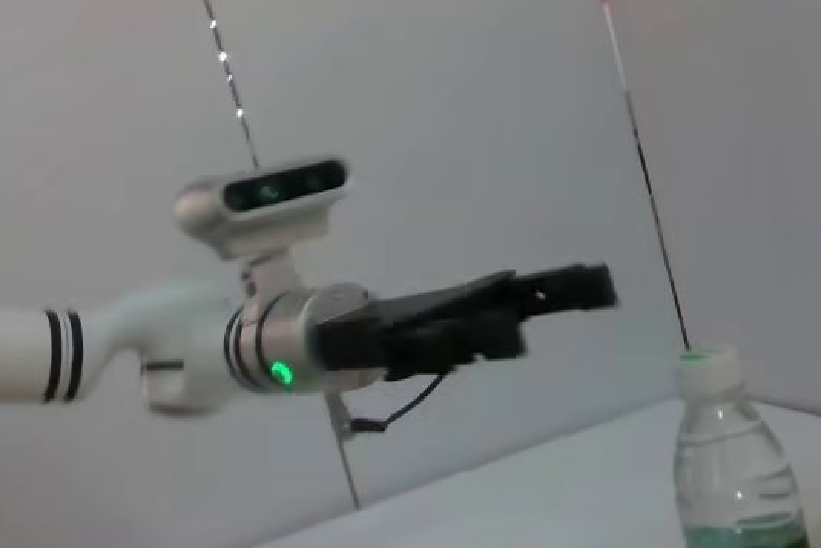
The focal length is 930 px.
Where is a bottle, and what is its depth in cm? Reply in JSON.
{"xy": [740, 516], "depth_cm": 45.0}
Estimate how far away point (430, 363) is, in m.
0.461
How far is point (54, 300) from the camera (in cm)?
85.4
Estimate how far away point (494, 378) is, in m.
0.993
